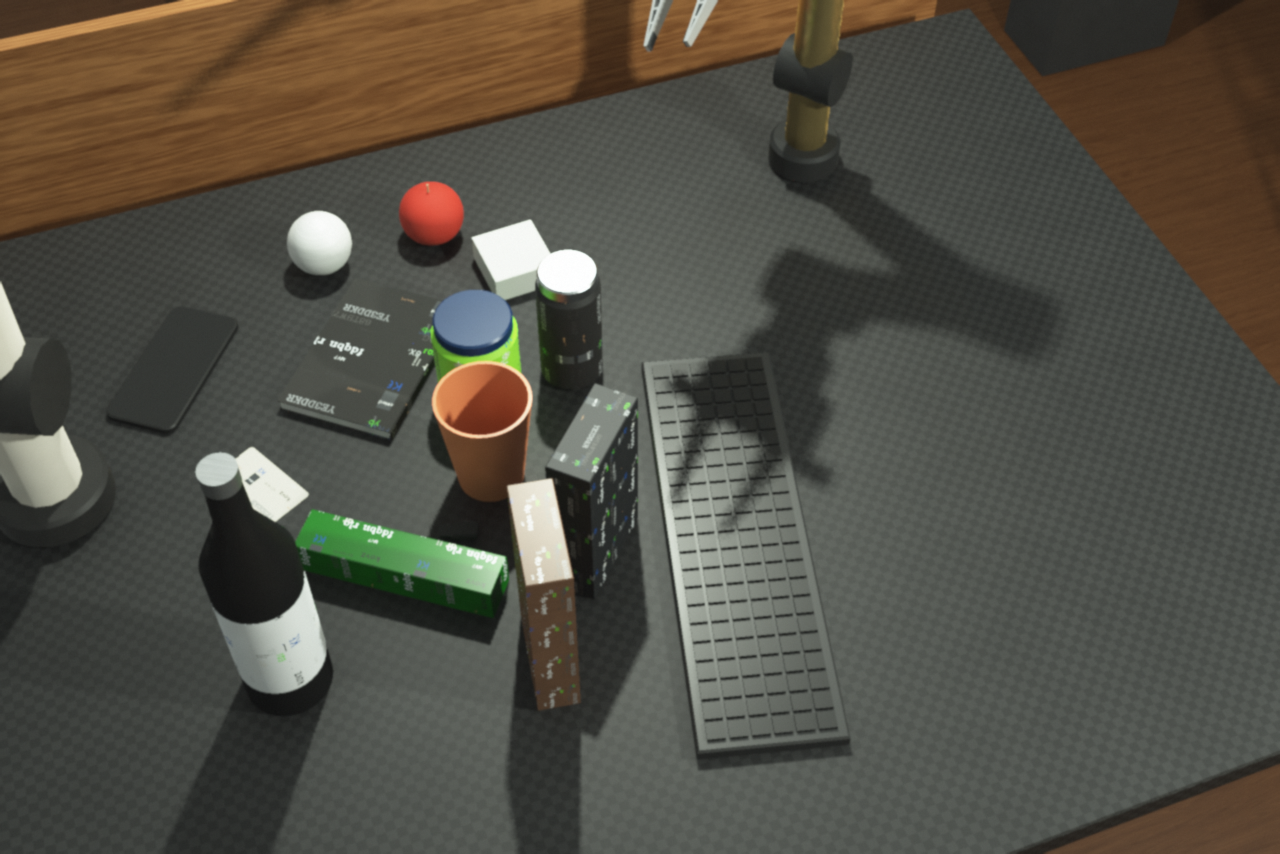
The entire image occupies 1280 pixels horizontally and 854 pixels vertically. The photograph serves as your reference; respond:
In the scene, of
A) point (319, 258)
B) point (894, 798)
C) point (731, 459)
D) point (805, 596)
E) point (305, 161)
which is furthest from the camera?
point (305, 161)

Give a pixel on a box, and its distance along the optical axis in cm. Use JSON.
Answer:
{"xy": [510, 258], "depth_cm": 163.4}

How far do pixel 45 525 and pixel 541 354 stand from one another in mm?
487

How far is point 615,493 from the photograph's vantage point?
1.36 m

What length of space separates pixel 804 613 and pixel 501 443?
30.9 cm

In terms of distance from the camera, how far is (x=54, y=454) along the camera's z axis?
1.40 metres

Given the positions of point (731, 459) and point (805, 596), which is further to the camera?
point (731, 459)

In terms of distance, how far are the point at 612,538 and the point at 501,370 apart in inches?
7.35

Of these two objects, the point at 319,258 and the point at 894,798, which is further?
the point at 319,258

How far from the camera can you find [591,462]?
1.28 m

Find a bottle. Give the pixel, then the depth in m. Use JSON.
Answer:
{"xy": [261, 597], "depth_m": 1.194}

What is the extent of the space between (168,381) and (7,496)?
0.649 feet

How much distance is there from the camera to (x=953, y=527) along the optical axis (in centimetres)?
146.0

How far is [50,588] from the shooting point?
141.6cm

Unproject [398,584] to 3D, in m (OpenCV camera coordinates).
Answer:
(-0.216, 0.141, 1.398)

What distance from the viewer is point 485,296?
1.49 meters

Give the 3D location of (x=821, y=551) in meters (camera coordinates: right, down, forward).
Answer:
(0.168, 0.115, 1.443)

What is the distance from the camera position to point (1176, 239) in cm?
283.9

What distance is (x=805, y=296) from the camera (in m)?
1.64
